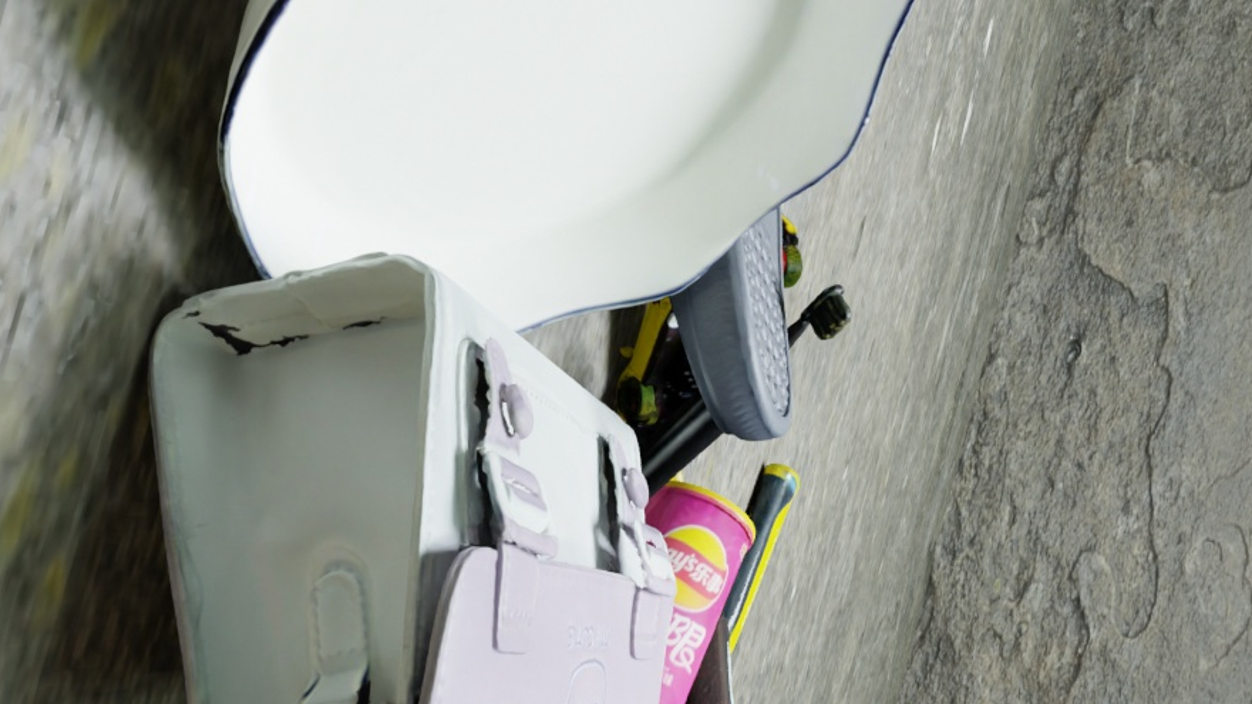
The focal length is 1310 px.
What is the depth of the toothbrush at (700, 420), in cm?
62.5
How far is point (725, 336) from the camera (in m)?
0.654
